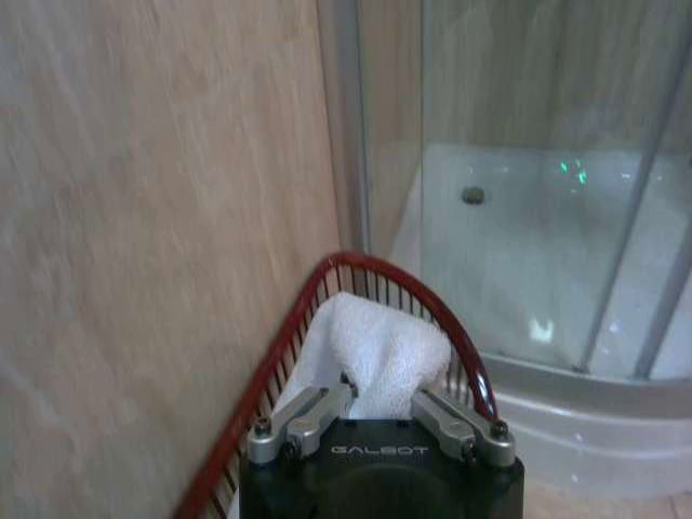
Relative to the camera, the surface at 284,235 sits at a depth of 402mm.
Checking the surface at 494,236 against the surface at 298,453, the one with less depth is the surface at 298,453.
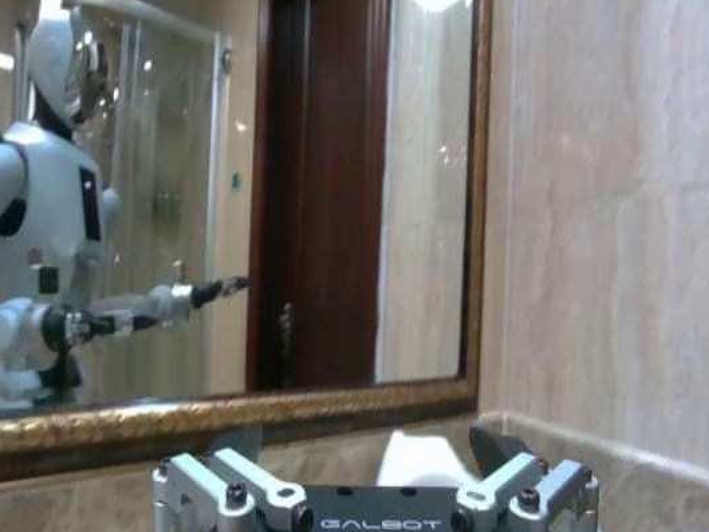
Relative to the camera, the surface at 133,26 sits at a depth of 1114mm.
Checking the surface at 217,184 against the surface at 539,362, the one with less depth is the surface at 539,362.
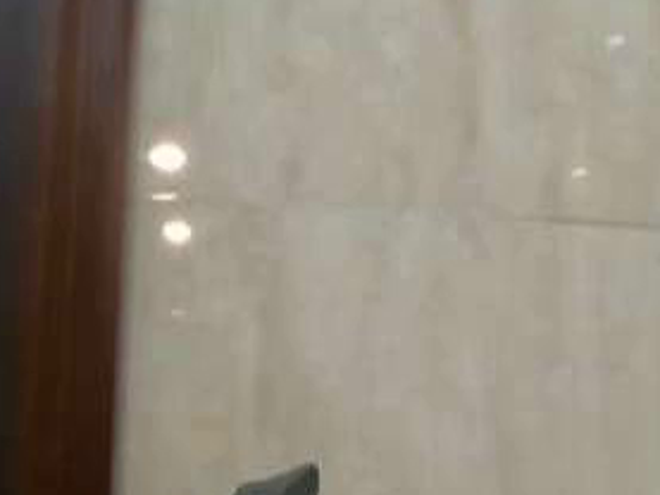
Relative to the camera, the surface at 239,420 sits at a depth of 520mm.
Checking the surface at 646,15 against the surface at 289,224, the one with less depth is the surface at 289,224.
